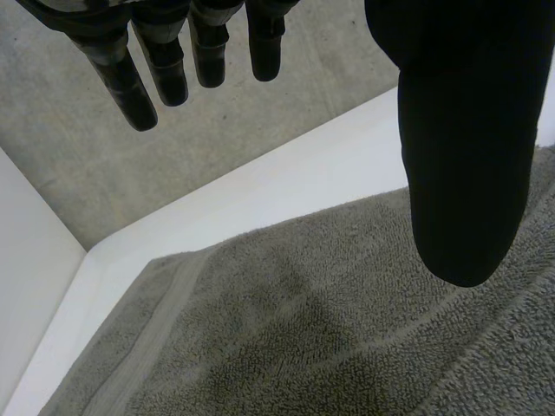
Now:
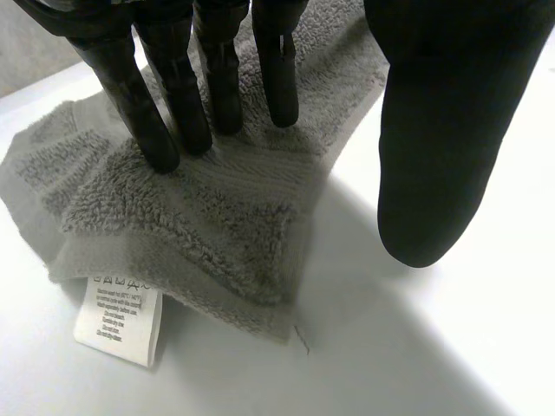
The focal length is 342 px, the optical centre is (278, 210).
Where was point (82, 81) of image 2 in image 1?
[192, 218]
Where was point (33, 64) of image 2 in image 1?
[147, 201]
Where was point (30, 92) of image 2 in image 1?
[144, 226]
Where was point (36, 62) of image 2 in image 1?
[150, 199]
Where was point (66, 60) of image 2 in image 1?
[173, 195]
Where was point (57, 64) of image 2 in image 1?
[165, 199]
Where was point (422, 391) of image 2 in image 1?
out of view
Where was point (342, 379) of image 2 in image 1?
out of view
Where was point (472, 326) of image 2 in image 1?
out of view
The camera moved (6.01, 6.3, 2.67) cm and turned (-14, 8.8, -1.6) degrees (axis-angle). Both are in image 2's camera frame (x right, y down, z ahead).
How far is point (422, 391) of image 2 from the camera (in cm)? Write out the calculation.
Match in image 1: out of view, so can't triangulate
Depth by eye ~ 13.1 cm
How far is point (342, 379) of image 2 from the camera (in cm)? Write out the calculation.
Match in image 1: out of view, so can't triangulate
Depth by eye ~ 13.7 cm
